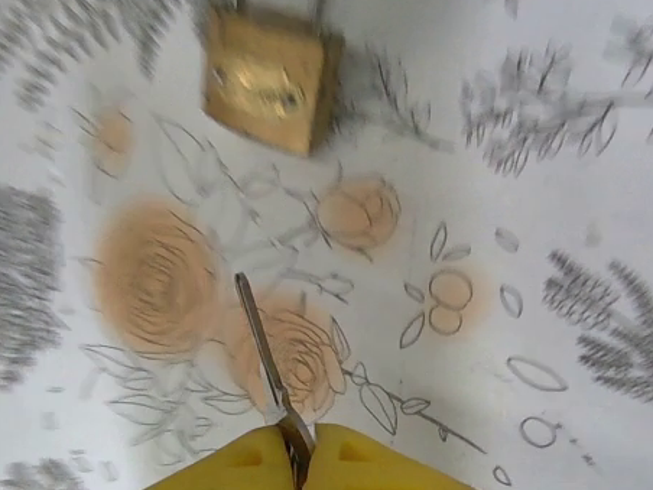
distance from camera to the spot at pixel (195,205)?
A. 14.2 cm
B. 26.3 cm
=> A
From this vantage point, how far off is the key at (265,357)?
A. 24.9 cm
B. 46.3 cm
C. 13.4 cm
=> C
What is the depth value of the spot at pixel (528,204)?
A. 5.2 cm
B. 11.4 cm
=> B
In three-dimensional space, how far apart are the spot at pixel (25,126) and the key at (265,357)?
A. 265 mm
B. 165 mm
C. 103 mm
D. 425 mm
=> C
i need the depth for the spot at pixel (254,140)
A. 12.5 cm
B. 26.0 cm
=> A
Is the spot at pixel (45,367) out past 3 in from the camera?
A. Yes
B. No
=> A
